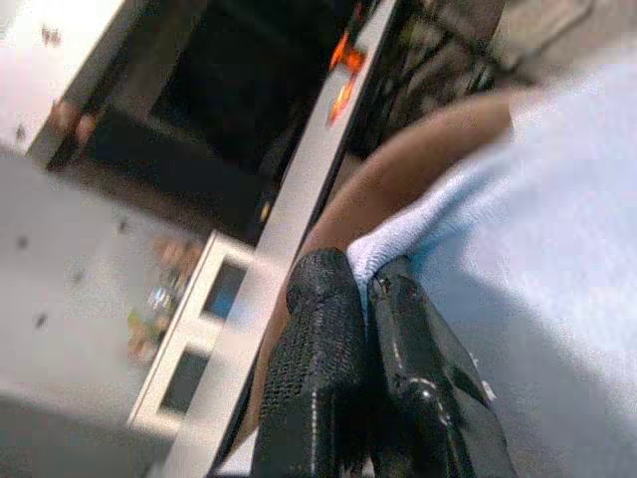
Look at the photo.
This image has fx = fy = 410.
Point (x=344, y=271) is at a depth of 0.08 meters.
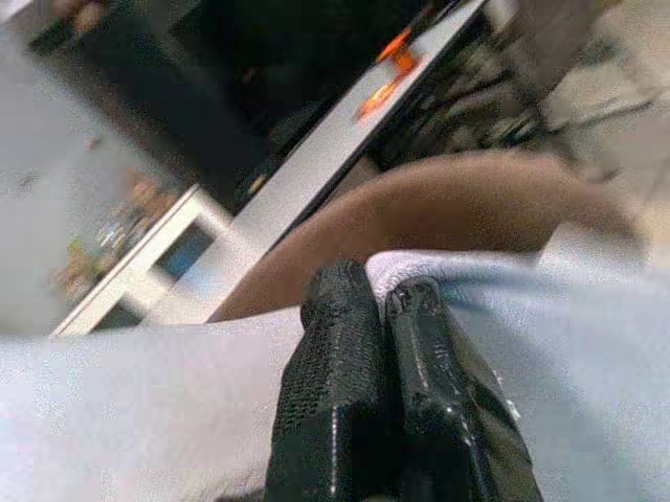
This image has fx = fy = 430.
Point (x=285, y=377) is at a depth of 0.07 meters.
